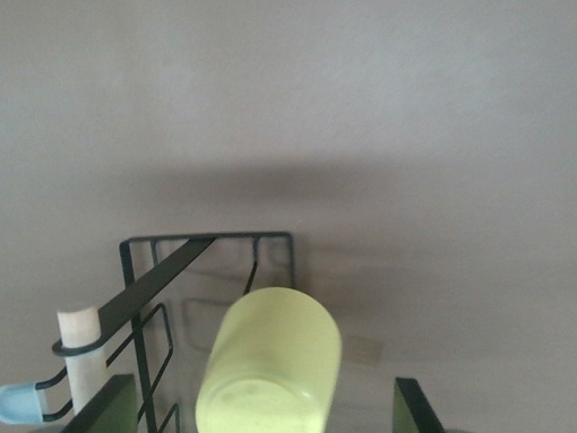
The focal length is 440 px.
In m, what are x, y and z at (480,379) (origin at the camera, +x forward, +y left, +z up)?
(0.332, -0.149, -0.127)

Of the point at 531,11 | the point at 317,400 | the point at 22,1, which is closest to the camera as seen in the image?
the point at 317,400

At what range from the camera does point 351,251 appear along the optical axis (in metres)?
0.322

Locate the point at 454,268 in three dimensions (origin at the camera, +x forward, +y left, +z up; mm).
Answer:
(317, -122, -38)

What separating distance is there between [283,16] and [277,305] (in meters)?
0.192

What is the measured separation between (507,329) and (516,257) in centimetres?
5.7

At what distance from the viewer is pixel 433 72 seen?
0.292 metres

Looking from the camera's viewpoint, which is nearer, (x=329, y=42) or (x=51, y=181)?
(x=329, y=42)

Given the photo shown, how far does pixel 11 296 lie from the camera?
0.360 meters

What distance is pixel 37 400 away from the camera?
19.7cm

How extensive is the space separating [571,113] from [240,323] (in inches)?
10.06

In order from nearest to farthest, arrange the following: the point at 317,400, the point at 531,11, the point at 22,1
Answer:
the point at 317,400 → the point at 531,11 → the point at 22,1

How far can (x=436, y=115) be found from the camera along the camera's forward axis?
29.7cm

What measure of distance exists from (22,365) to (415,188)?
356 mm

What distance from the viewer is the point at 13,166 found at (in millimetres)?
338

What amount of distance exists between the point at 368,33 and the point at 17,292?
33.7cm

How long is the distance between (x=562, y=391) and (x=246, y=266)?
26.2 cm

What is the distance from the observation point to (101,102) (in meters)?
0.320

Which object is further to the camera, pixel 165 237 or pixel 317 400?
pixel 165 237

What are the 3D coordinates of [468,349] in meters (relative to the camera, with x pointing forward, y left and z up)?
(0.328, -0.138, -0.102)

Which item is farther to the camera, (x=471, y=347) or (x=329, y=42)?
(x=471, y=347)

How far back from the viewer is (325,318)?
0.252 m

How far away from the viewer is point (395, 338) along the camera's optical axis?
33.2 cm
